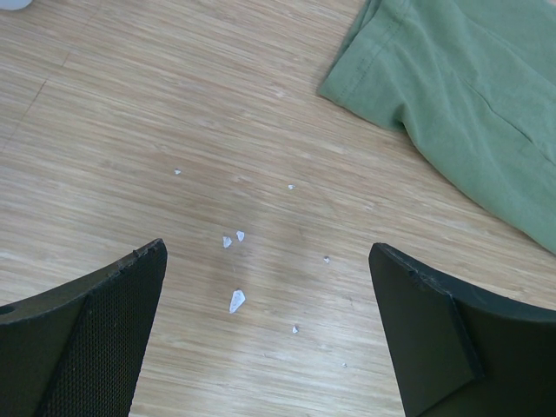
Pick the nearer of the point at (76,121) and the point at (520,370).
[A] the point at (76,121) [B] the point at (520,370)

[B]

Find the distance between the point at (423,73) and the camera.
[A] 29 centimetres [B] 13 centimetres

[A]

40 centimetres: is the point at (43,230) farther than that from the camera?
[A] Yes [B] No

[B]

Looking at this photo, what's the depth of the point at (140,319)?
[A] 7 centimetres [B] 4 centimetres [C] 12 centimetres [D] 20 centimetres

[C]

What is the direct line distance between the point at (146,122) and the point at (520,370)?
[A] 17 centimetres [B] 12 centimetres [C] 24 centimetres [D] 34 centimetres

[C]

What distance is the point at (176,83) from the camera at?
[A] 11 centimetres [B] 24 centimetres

[B]

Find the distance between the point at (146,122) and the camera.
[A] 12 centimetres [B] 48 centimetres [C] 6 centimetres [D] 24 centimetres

[D]

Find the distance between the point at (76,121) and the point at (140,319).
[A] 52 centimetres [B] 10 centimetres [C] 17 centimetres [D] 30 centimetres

[C]

